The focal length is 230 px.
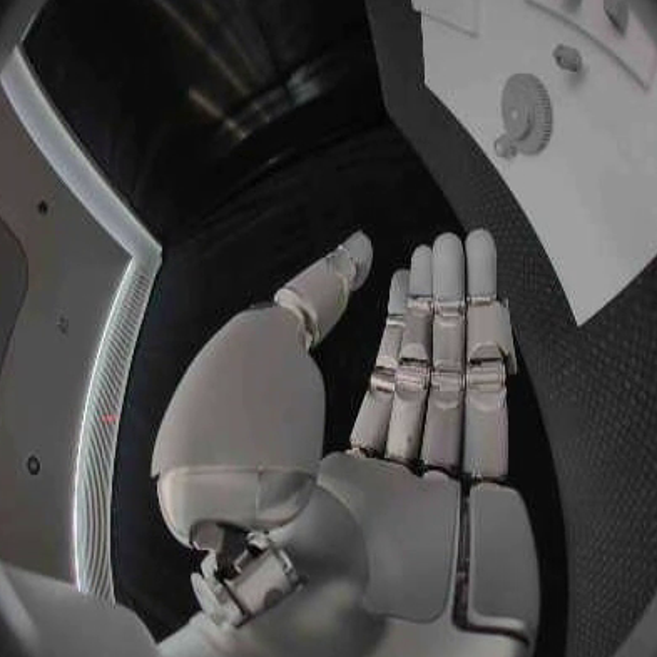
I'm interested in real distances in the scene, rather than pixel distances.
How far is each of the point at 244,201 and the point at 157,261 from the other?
0.851m

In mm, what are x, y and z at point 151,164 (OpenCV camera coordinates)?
(-1083, -785, 1001)

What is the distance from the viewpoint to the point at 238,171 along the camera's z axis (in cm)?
125.6

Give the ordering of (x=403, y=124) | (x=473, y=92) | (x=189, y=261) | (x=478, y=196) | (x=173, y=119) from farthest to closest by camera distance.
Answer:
(x=189, y=261), (x=173, y=119), (x=403, y=124), (x=478, y=196), (x=473, y=92)

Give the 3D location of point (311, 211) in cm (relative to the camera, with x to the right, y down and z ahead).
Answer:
(-8.8, -47.6, 109.9)

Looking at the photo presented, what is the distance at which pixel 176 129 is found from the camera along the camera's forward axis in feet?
2.978

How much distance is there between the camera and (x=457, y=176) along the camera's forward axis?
0.311m

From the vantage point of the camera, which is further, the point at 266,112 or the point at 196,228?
the point at 196,228

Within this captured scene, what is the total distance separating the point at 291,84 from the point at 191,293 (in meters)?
1.115

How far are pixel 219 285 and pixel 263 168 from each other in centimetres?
65.5

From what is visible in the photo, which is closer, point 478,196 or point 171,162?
point 478,196

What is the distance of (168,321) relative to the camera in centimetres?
128.8

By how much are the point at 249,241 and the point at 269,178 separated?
1.377ft

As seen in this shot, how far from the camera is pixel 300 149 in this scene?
1.230m

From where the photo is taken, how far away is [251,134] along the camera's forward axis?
1082 mm

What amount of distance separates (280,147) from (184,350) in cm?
109.9

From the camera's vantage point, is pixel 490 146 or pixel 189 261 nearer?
pixel 490 146

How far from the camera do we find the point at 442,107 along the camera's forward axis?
0.267 m

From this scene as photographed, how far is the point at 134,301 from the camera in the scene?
4.282 feet

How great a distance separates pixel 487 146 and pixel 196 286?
1.472 m

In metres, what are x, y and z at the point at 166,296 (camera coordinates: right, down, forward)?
(-1.151, -0.176, 1.379)

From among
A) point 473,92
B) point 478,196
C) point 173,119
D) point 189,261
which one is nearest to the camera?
point 473,92

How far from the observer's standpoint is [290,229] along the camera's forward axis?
1118mm
